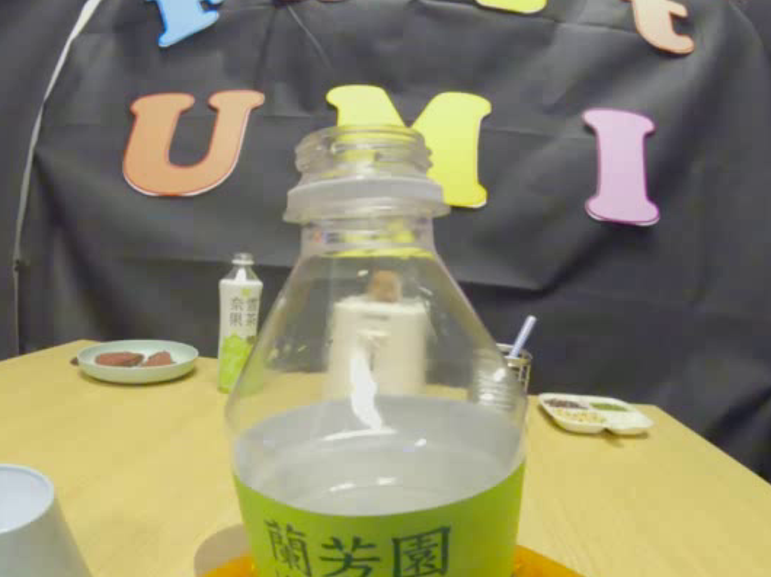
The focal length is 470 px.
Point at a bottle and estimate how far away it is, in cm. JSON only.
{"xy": [376, 461], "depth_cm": 7.9}
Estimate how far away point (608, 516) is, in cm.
36.0
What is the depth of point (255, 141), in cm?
82.3
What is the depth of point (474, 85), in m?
0.782
